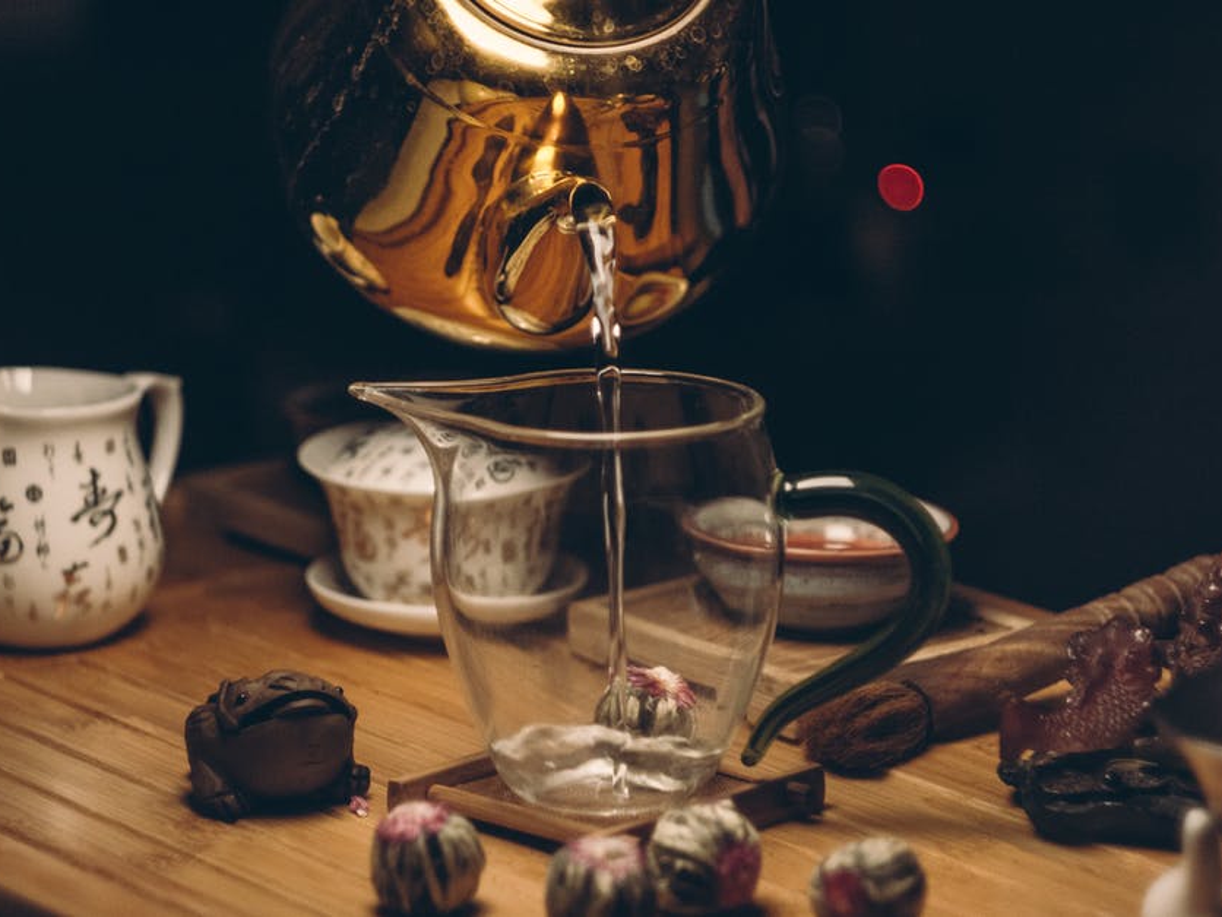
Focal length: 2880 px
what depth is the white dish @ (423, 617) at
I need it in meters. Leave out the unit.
0.90
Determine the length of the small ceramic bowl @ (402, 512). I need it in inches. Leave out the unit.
3
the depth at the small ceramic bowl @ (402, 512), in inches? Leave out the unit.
36
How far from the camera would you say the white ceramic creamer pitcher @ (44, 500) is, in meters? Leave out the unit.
0.89
